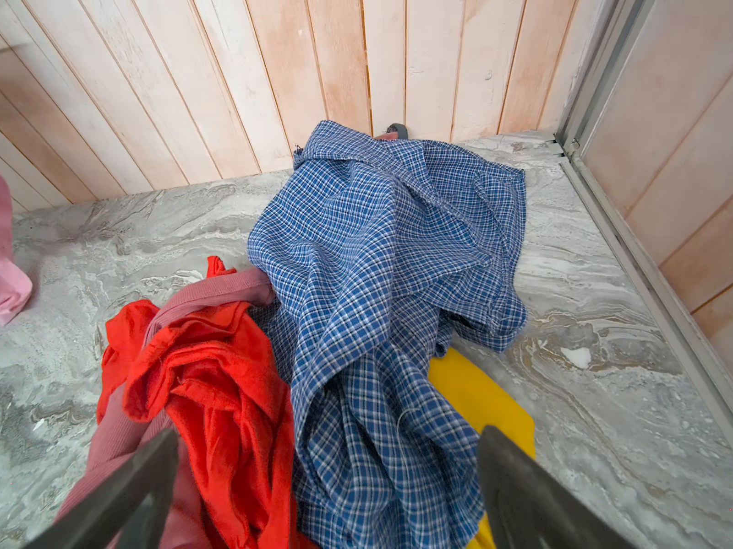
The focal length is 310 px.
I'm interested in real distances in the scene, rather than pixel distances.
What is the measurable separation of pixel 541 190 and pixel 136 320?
18.79 inches

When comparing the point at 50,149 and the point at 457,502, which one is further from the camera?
the point at 50,149

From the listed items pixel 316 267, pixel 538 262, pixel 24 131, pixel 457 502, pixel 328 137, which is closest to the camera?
pixel 457 502

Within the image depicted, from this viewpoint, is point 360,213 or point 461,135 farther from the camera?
point 461,135

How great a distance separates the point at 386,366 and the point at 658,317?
284 millimetres

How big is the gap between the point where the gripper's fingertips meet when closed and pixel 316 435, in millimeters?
70

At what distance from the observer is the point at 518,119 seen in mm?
479

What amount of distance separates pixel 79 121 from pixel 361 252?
0.565 m

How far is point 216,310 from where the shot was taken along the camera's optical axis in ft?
0.806

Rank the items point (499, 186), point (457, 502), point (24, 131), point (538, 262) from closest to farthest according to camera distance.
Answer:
1. point (457, 502)
2. point (538, 262)
3. point (499, 186)
4. point (24, 131)

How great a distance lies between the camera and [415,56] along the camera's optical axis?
41.0 cm

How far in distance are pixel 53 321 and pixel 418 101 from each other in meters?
0.591

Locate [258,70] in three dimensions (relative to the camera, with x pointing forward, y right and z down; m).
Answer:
(0.409, -0.152, -0.268)

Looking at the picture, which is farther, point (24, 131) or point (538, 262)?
point (24, 131)

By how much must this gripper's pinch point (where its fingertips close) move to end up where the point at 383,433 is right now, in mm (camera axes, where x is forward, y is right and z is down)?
(65, 21, 26)

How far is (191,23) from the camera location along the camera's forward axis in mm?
363

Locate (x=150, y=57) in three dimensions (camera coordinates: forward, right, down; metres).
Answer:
(0.387, -0.301, -0.283)

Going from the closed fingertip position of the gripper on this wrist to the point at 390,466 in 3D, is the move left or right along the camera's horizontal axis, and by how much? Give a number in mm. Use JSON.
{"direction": "right", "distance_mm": 24}

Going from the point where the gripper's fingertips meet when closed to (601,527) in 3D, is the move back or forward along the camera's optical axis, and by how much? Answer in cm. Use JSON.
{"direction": "back", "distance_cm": 3.0}

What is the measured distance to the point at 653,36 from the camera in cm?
36.2

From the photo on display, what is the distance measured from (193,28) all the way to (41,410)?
1.550ft

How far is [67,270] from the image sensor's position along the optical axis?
16.77 inches

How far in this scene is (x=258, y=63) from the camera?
403 mm

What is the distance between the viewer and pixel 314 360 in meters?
0.158

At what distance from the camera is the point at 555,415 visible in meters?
0.267

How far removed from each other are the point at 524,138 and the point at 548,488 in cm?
48.3

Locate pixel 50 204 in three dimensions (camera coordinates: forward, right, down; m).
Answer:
(0.559, -0.660, -0.137)
